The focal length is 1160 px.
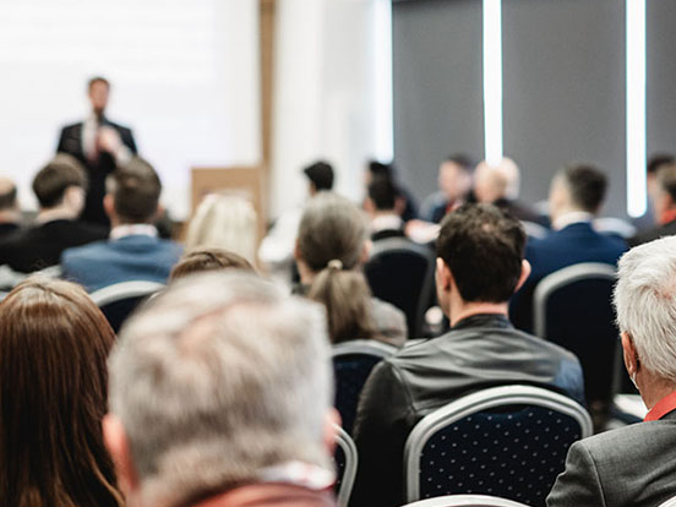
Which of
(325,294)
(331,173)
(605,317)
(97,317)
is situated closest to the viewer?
(97,317)

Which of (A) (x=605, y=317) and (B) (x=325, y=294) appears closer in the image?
(B) (x=325, y=294)

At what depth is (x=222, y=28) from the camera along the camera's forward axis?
1108 centimetres

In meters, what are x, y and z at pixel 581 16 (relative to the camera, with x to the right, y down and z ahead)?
(2.16, -2.10, 10.26)

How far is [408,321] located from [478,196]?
2.65 metres

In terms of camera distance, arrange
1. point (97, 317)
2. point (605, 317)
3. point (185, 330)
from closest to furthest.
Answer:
point (185, 330) → point (97, 317) → point (605, 317)

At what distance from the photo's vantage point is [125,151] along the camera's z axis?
27.3 ft

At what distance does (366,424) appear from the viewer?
9.42ft

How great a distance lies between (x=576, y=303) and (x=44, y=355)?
121 inches

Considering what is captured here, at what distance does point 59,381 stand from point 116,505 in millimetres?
217

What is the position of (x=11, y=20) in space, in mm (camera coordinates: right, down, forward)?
(-2850, -2038, 10166)

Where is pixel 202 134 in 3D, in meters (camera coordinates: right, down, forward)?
(-1.28, -1.13, 11.01)

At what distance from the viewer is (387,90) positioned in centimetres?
1200

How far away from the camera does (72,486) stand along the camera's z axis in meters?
1.84

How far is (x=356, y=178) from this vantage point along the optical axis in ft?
37.9

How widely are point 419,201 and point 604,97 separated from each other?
2.31 meters

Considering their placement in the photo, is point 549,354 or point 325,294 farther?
point 325,294

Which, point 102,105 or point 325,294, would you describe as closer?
point 325,294

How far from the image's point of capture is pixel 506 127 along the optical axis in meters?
11.0

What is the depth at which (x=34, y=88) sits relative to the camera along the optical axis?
33.5ft

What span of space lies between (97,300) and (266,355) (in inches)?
107

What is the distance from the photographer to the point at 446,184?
31.4 feet

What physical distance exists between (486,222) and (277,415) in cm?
200
